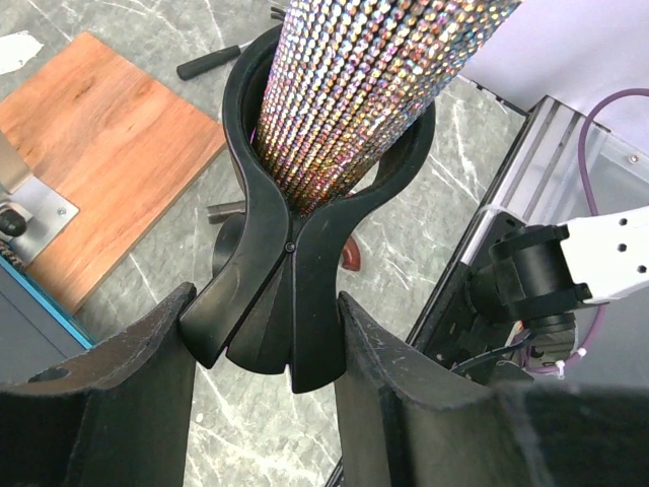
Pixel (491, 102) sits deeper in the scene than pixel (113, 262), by 16 cm.
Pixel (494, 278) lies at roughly 44 cm from the camera.
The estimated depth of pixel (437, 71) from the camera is 8 cm.
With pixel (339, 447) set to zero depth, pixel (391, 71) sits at -35 cm.
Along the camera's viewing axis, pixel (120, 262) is 43 cm out.
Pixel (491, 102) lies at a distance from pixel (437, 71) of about 56 cm.
